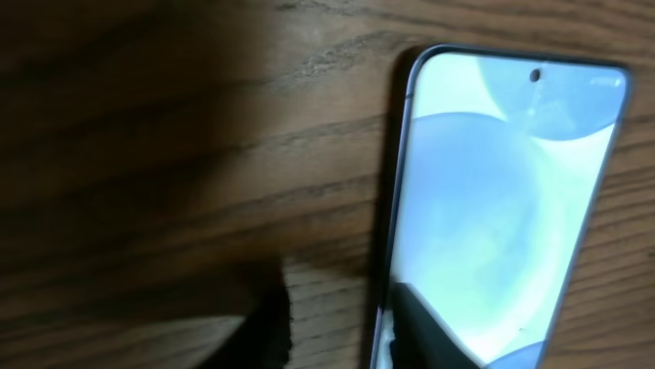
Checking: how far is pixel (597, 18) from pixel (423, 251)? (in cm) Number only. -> 8.7
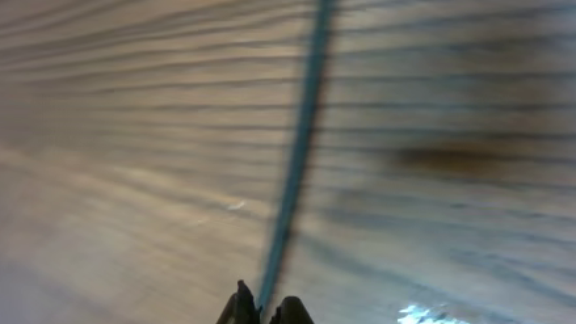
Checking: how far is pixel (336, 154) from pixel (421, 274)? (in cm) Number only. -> 4.4
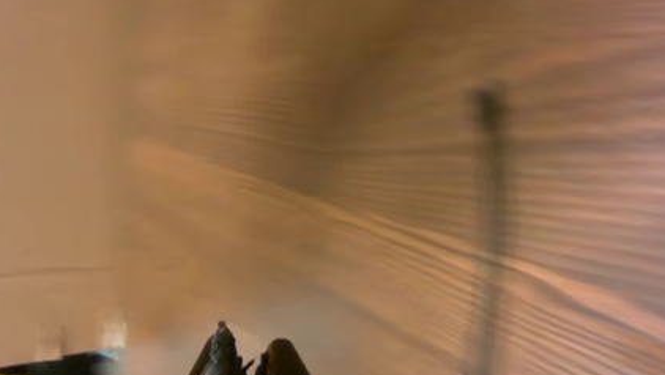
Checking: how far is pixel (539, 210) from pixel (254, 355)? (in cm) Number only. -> 33.4
